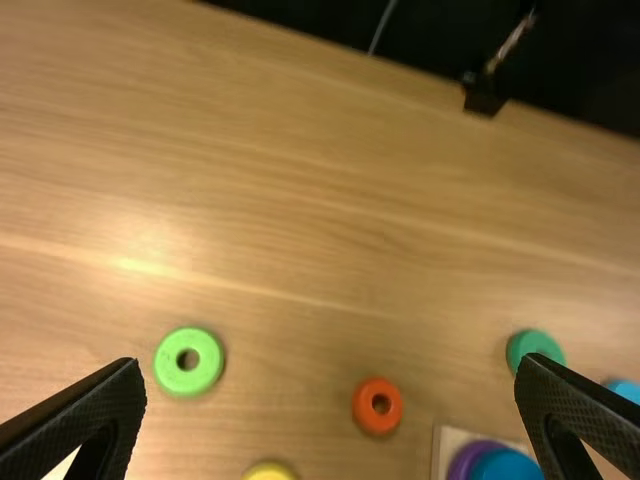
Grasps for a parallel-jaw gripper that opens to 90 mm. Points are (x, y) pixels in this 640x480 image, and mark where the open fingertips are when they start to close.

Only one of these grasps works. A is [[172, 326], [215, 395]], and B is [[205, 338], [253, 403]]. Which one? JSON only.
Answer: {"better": "A", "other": "finger_hits_object"}

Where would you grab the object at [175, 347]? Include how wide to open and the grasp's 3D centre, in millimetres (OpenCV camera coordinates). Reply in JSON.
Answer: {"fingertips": [[142, 385], [231, 343]], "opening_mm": 72, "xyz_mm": [-106, 99, 309]}

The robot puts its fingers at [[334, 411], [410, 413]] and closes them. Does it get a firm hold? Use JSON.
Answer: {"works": true}

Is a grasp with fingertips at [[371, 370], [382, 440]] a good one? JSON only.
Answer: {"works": true}

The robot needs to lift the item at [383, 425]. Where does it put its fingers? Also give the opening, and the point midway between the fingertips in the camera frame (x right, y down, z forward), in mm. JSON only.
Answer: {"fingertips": [[369, 366], [377, 445]], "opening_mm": 63, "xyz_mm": [43, 142, 332]}

